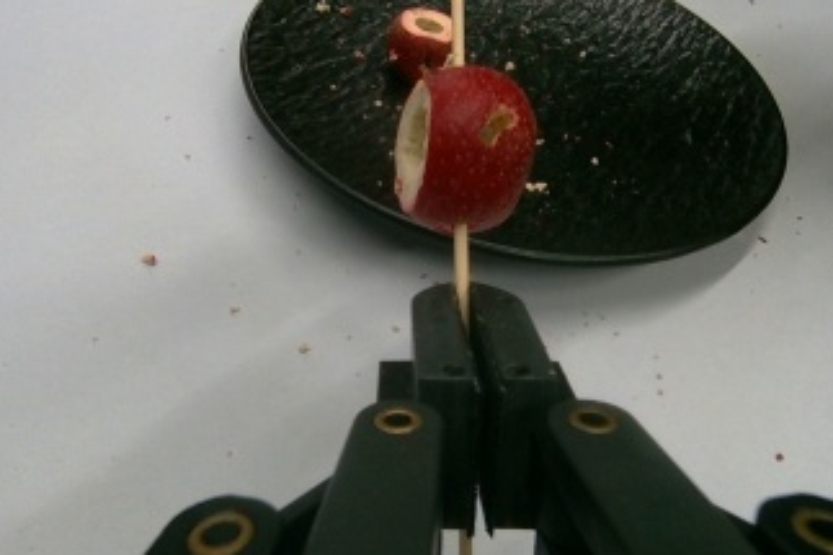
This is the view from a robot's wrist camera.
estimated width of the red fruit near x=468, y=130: 23 mm
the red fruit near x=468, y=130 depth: 83 mm
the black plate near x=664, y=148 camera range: 211 mm
